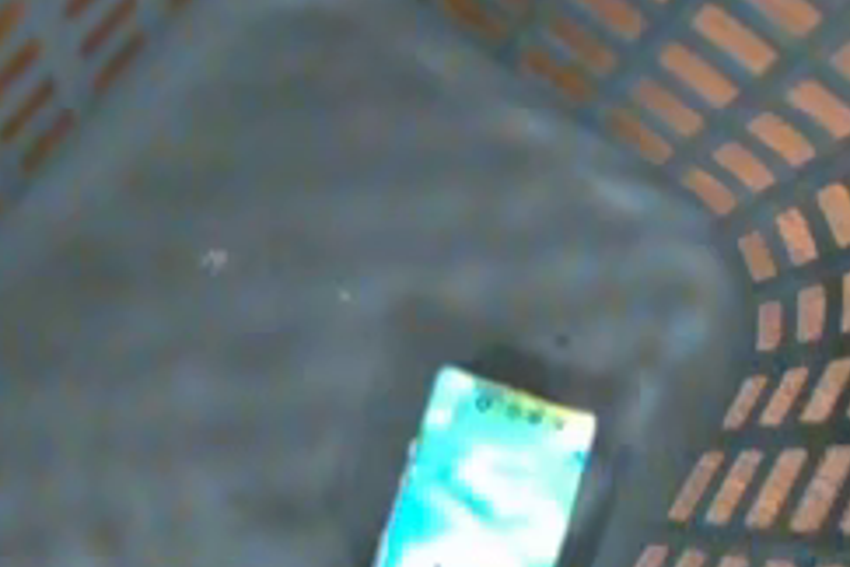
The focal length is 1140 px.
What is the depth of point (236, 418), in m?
0.373
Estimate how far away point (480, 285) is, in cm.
39.6
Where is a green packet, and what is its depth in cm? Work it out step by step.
Pixel: (498, 453)
Endpoints: (403, 479), (563, 531)
Span in the image = sqrt((563 - 403)^2 + (531 - 479)^2) = 168 px
True span: about 5.2 cm
Depth = focal length * true span / span in the image = 1140 * 5.2 / 168 = 35.3 cm
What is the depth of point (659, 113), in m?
0.398
